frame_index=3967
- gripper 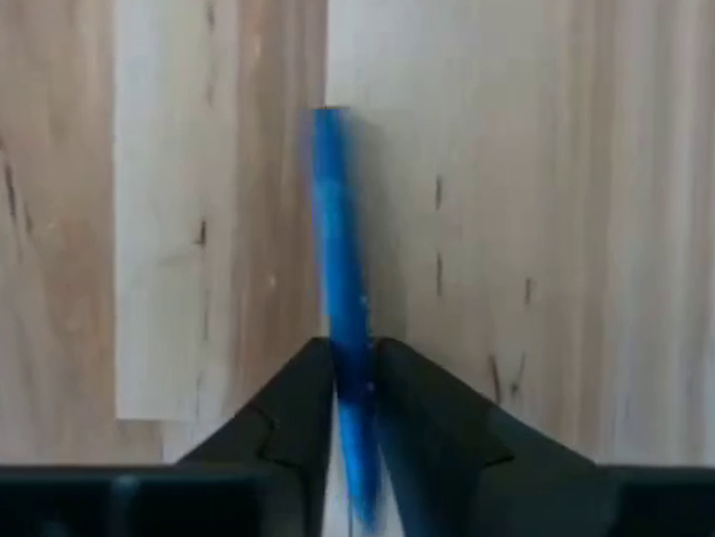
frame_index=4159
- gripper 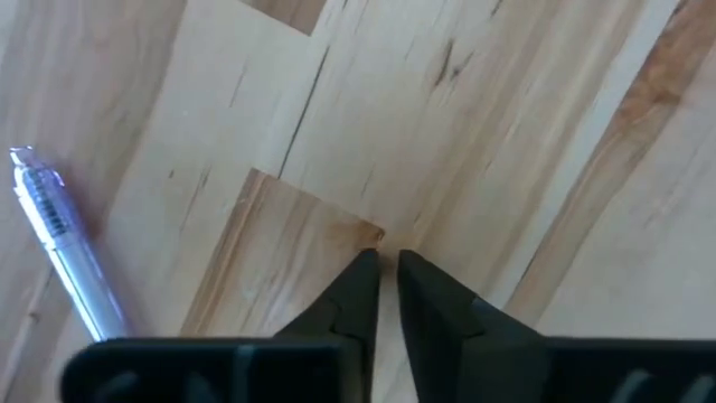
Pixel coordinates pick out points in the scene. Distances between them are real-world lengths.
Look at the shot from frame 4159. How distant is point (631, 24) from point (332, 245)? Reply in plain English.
A string stretched from point (332, 245) to point (631, 24) would measure 10.4 cm.
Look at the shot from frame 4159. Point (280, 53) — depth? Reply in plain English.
The z-distance from the camera to point (280, 53) is 9.8 cm.
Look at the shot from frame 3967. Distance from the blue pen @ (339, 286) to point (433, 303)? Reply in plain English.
In the real scene, point (433, 303) and the blue pen @ (339, 286) are separated by 2.0 cm, point to point.
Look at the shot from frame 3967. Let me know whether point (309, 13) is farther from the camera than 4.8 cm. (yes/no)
Yes
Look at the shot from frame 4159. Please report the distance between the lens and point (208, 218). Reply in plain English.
The estimated depth of point (208, 218) from the camera is 10.5 cm.
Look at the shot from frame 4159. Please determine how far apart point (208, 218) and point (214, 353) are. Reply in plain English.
Measured point to point, point (208, 218) and point (214, 353) are 7.8 cm apart.
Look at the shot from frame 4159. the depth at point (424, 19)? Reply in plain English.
Point (424, 19) sits 9.8 cm from the camera.
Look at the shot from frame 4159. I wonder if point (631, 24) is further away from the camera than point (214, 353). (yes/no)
Yes
